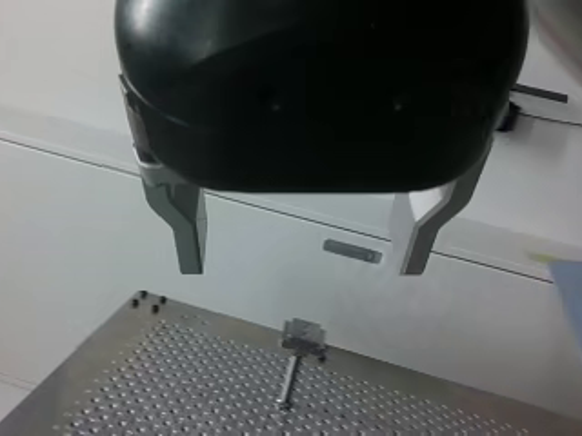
What's the spatial distance between the surface at (24, 315) and the surface at (510, 193) in feet? 4.1
Let me check the distance from the surface at (62, 124) to the surface at (71, 369). I need it in feet. 3.3
Do you think the surface at (71, 369) or the surface at (519, 333) is closer to the camera? surface at (71, 369)
